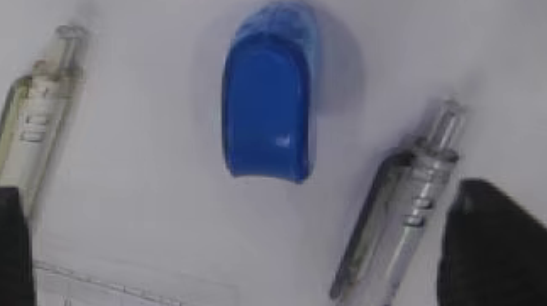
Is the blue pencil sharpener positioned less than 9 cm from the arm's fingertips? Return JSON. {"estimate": true}
